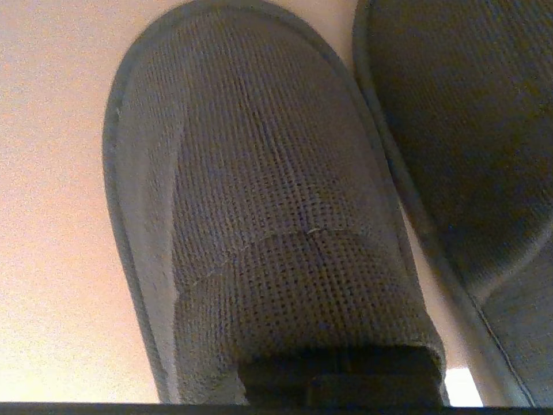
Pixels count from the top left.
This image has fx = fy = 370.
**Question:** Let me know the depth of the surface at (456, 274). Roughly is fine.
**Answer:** 14 cm

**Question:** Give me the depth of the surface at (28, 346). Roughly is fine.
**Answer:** 14 cm

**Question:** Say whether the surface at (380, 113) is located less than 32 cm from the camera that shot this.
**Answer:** yes

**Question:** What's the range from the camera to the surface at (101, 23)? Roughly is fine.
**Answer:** 15 cm

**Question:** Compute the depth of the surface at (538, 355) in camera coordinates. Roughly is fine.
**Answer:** 13 cm

